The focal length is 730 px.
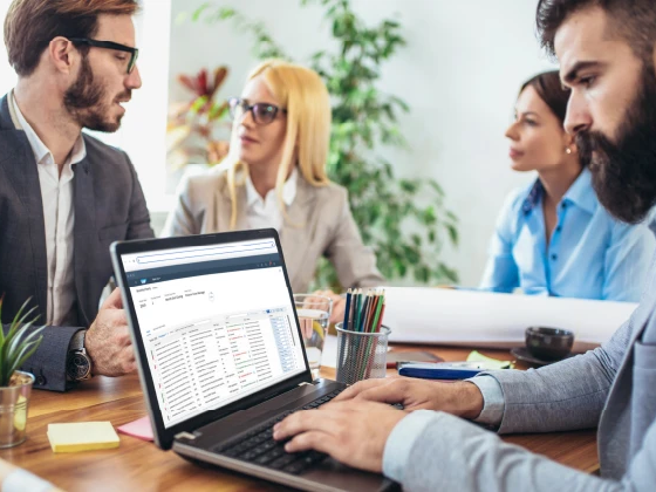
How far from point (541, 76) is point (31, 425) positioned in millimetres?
1913

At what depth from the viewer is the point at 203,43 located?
3.76 meters

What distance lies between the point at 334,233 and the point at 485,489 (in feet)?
5.92

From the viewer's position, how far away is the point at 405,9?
12.9ft

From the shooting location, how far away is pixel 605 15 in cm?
96

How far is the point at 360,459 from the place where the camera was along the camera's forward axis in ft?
2.68

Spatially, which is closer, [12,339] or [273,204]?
[12,339]

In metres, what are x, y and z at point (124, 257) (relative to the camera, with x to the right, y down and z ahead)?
(-0.25, 0.01, 0.90)

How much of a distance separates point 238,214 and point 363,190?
1377 mm

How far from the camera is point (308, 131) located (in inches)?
98.2

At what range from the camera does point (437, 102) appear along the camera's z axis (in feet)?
12.7

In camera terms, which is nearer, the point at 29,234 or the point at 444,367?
the point at 444,367

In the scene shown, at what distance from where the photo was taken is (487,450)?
755 mm

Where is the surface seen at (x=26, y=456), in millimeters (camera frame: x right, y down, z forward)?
(-359, 250, 867)

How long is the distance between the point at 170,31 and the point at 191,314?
2.93 meters

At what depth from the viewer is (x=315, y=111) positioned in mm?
2506

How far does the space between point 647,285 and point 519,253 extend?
1.20m

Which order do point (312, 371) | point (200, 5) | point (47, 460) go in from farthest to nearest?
point (200, 5)
point (312, 371)
point (47, 460)

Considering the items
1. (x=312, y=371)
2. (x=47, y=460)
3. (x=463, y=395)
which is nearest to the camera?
(x=47, y=460)

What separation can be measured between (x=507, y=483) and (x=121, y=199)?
4.48 feet

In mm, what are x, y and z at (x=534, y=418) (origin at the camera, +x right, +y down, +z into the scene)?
(302, 253, 1075)

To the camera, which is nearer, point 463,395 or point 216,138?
point 463,395

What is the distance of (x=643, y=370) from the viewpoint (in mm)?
785
